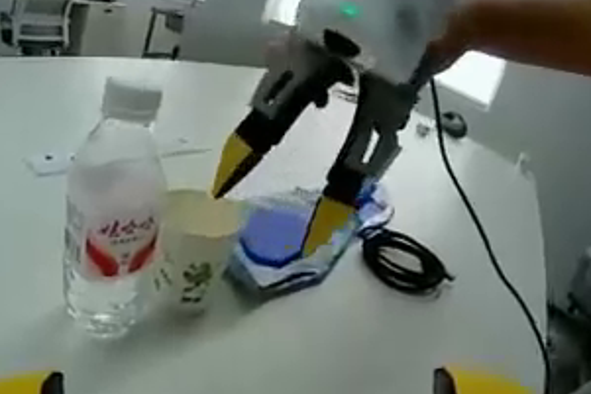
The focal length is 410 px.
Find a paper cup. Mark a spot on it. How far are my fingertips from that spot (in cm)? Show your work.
Where the fingertips would meet: pixel (241, 353), depth ≈ 12.4 cm
Paper cup: pixel (201, 222), depth ≈ 29.6 cm
Forward = object depth − fingertip depth = 29.6 − 12.4 = 17.2 cm
Right of the fingertips ≈ -3.2 cm
Down from the fingertips ≈ -3.0 cm
Total distance = √(forward² + right² + down²) = √(17.2² + (-3.2)² + (-3.0)²) = 17.8 cm
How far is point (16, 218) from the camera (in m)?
0.352
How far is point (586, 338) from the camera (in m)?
1.714
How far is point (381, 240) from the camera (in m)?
0.502
